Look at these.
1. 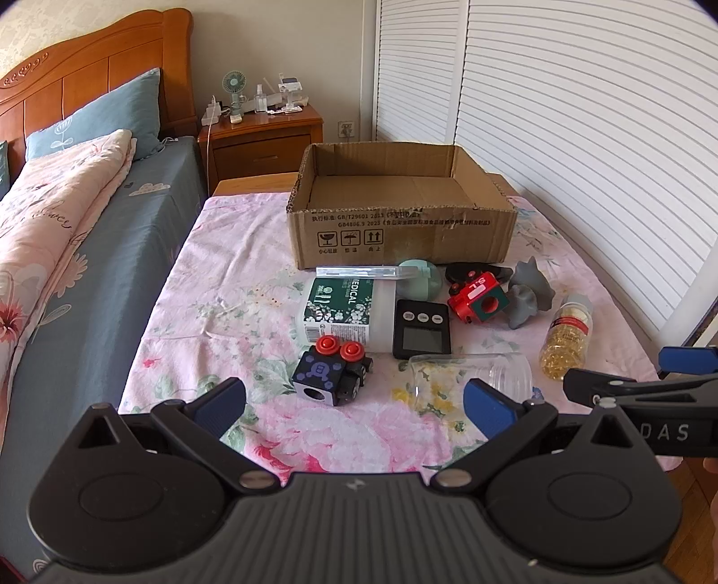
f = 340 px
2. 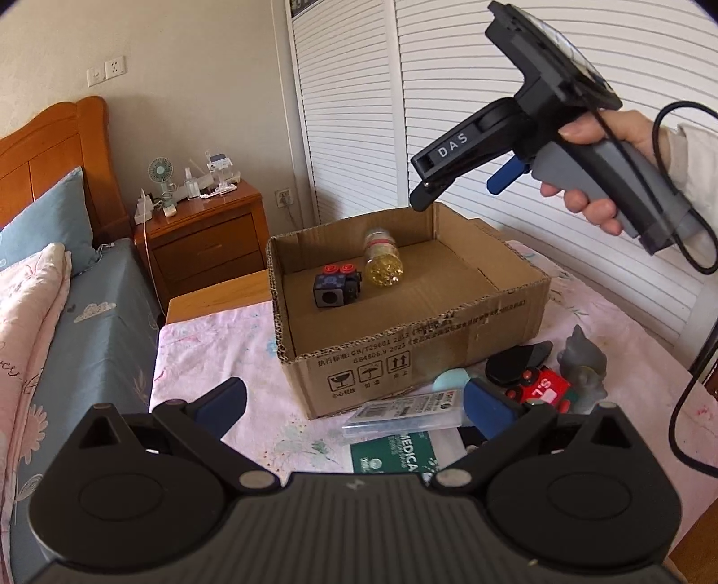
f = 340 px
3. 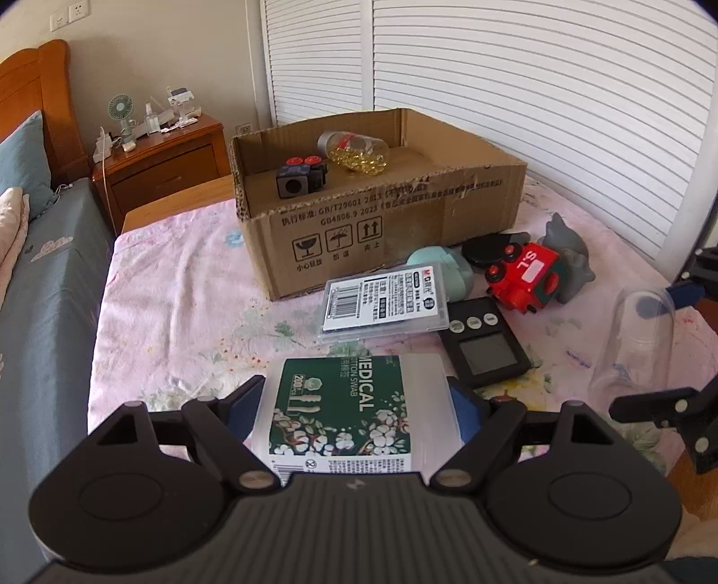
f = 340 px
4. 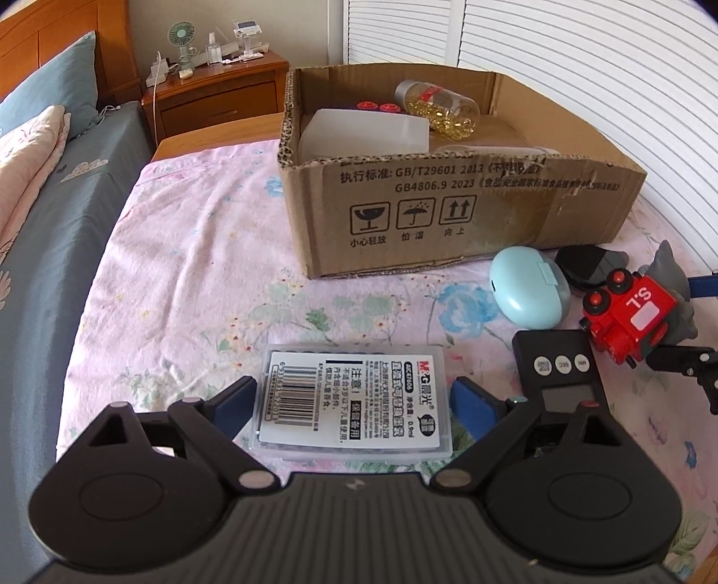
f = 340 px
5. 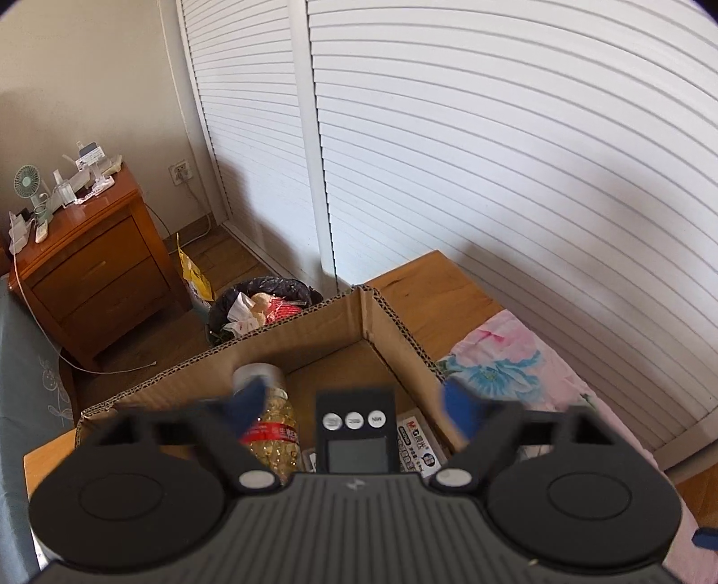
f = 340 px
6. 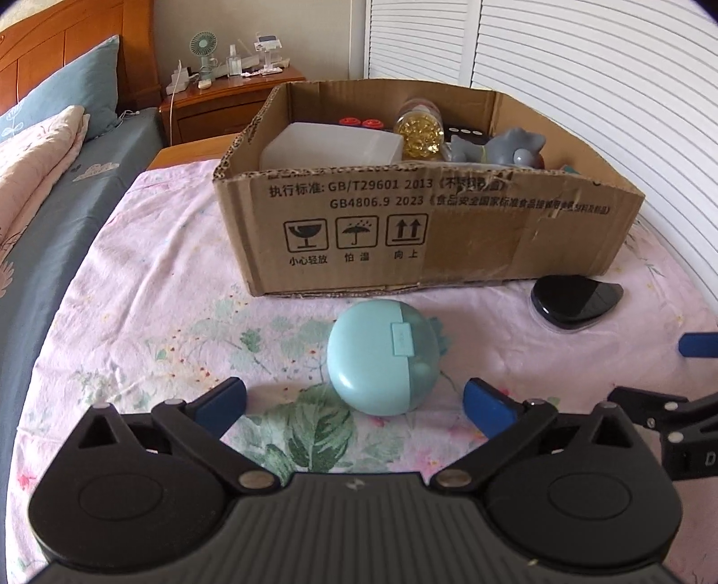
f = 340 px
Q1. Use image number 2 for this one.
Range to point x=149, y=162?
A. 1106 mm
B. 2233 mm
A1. A

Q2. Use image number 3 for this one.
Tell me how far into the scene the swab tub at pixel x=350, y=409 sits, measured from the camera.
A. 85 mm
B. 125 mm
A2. B

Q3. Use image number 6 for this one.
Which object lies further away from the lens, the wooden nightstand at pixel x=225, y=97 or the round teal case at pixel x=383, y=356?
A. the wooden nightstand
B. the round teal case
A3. A

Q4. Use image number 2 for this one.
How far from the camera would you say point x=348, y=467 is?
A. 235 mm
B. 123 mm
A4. A

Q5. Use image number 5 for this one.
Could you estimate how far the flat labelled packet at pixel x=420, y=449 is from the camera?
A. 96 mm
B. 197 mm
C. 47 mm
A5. B

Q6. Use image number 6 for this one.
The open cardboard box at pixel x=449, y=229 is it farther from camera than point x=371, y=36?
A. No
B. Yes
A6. A

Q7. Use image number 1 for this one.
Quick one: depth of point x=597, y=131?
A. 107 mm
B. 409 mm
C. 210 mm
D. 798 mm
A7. B

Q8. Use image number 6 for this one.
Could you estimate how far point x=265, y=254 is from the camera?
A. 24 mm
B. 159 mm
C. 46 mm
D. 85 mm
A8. B

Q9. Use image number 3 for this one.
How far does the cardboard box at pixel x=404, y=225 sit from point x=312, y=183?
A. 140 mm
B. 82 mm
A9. A

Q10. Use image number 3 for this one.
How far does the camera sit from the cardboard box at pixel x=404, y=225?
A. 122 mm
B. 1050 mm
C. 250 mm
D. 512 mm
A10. C

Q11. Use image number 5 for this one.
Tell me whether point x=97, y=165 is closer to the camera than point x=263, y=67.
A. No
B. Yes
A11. A

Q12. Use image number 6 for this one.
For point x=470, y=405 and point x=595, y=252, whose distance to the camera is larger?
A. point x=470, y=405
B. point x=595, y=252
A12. B

